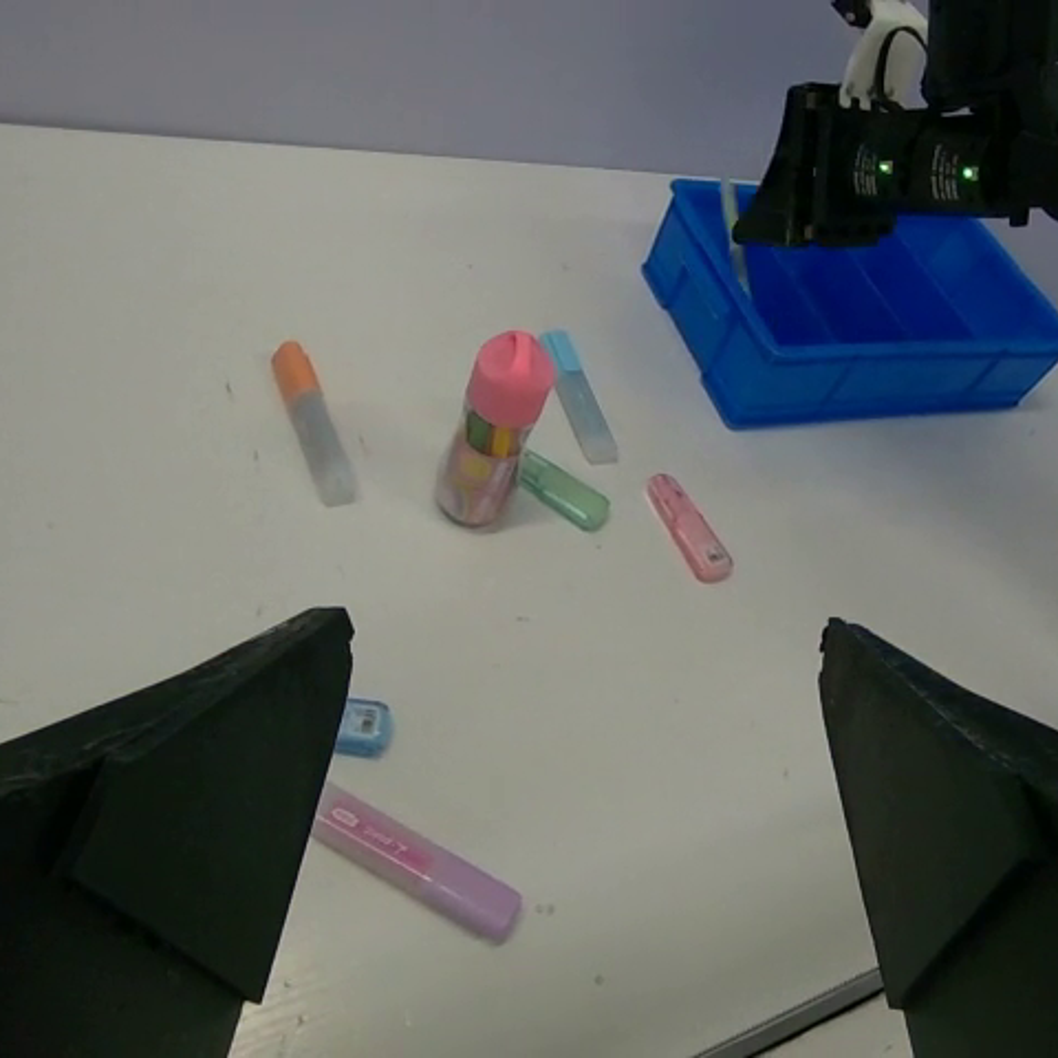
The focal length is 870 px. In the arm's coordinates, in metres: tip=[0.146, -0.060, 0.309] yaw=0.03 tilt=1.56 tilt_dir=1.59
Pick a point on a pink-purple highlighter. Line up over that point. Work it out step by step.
Pink-purple highlighter: pixel (466, 893)
Spot straight below the gripper: (374, 984)
Gap right in the picture ≈ 0.033 m
Gap up in the picture ≈ 0.038 m
Picture right, in the arm's axes = (cos(yaw), sin(yaw)) = (cos(0.03), sin(0.03)) = (1.000, 0.030)
Picture up, in the arm's axes = (-sin(yaw), cos(yaw)) = (-0.030, 1.000)
Move = gap right * picture right + gap up * picture up = 0.033 * (1.000, 0.030) + 0.038 * (-0.030, 1.000) = (0.032, 0.039) m
New position = tip + move = (0.146, -0.060) + (0.032, 0.039) = (0.178, -0.021) m
Length of the move = sqrt(0.032^2 + 0.039^2) = 0.050 m
Lined up to begin with (within 0.02 m)? 0.050 >= 0.02, so no
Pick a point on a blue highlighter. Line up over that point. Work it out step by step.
Blue highlighter: pixel (366, 726)
Spot straight below the gripper: (374, 984)
Gap right in the picture ≈ -0.025 m
Gap up in the picture ≈ 0.112 m
Picture right, in the arm's axes = (cos(yaw), sin(yaw)) = (cos(0.03), sin(0.03)) = (1.000, 0.030)
Picture up, in the arm's axes = (-sin(yaw), cos(yaw)) = (-0.030, 1.000)
Move = gap right * picture right + gap up * picture up = -0.025 * (1.000, 0.030) + 0.112 * (-0.030, 1.000) = (-0.028, 0.111) m
New position = tip + move = (0.146, -0.060) + (-0.028, 0.111) = (0.118, 0.051) m
Length of the move = sqrt((-0.028)^2 + 0.111^2) = 0.114 m
Lined up to begin with (within 0.02 m)? 0.114 >= 0.02, so no
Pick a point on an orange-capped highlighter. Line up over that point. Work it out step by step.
Orange-capped highlighter: pixel (298, 384)
Spot straight below the gripper: (374, 984)
Gap right in the picture ≈ -0.105 m
Gap up in the picture ≈ 0.323 m
Picture right, in the arm's axes = (cos(yaw), sin(yaw)) = (cos(0.03), sin(0.03)) = (1.000, 0.030)
Picture up, in the arm's axes = (-sin(yaw), cos(yaw)) = (-0.030, 1.000)
Move = gap right * picture right + gap up * picture up = -0.105 * (1.000, 0.030) + 0.323 * (-0.030, 1.000) = (-0.115, 0.320) m
New position = tip + move = (0.146, -0.060) + (-0.115, 0.320) = (0.031, 0.260) m
Length of the move = sqrt((-0.115)^2 + 0.320^2) = 0.340 m
Lined up to begin with (within 0.02 m)? 0.340 >= 0.02, so no
